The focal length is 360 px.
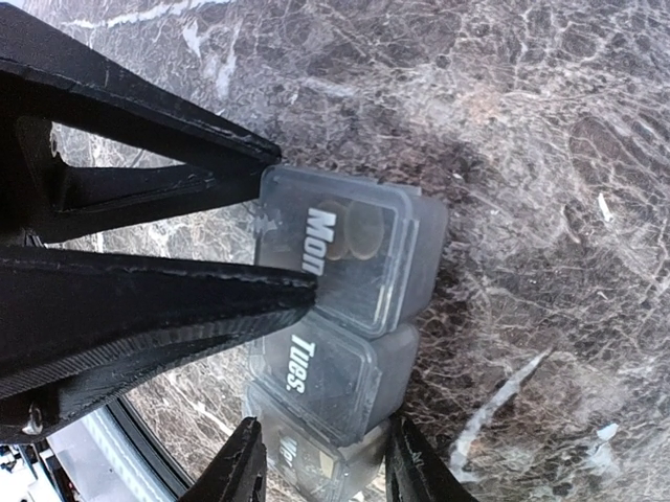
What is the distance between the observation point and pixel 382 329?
6.6 cm

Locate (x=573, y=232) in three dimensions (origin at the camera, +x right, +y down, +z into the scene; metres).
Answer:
(0.054, -0.004, 0.065)

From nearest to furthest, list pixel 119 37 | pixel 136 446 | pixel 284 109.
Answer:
pixel 284 109, pixel 119 37, pixel 136 446

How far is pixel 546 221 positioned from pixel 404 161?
36 mm

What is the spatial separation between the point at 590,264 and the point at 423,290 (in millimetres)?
39

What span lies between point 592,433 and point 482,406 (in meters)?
0.032

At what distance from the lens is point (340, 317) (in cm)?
7.0

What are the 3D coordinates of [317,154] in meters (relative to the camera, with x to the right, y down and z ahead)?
(-0.002, -0.026, 0.094)

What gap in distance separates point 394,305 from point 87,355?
1.99 inches

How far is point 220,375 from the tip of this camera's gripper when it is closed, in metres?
0.057

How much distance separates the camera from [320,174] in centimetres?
6.9

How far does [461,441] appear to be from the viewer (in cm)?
8.5

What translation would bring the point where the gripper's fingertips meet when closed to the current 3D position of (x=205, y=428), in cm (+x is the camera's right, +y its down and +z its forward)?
(-5.6, 3.0, 5.2)

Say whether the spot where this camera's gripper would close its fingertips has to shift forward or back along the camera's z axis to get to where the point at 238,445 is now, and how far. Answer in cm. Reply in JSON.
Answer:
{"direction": "back", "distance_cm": 1.8}

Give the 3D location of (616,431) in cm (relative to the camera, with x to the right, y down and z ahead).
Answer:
(7.4, 4.6, 6.2)

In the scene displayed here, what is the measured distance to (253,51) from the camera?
0.100m

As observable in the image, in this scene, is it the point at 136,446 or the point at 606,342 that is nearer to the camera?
the point at 606,342

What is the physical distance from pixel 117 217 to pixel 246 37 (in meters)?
0.069

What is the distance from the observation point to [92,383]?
0.198ft

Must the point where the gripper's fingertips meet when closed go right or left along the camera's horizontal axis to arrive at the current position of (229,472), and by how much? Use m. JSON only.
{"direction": "left", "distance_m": 0.021}

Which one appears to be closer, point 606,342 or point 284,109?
point 606,342

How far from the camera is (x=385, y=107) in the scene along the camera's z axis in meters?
0.083

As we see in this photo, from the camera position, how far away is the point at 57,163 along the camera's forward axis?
0.075 metres

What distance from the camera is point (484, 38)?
2.64 inches

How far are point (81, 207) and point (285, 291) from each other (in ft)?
0.197

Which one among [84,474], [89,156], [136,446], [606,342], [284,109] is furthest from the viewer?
[84,474]
